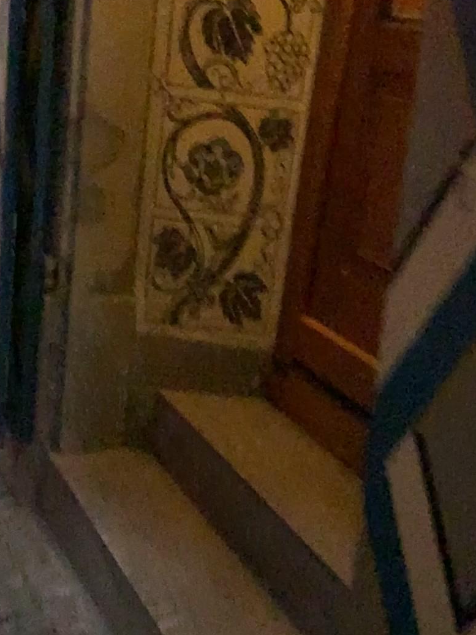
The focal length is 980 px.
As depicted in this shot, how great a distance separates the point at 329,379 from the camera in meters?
2.47

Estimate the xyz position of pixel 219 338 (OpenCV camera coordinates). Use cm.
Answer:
(-5, 6, 269)

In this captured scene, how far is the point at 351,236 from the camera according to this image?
2.38 m

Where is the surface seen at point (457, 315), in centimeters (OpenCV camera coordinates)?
(22, 0, 96)

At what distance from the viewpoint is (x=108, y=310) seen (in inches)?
107

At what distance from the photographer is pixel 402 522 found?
3.48 ft

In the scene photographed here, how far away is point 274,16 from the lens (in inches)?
96.4

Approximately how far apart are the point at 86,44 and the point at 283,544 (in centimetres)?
131

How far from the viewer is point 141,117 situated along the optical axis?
2.53 meters

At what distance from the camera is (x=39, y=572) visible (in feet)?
8.06

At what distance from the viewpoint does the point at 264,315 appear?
2686mm

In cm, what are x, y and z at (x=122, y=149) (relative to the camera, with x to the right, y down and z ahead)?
(-30, -44, 258)

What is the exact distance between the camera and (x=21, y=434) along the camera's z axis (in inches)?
106
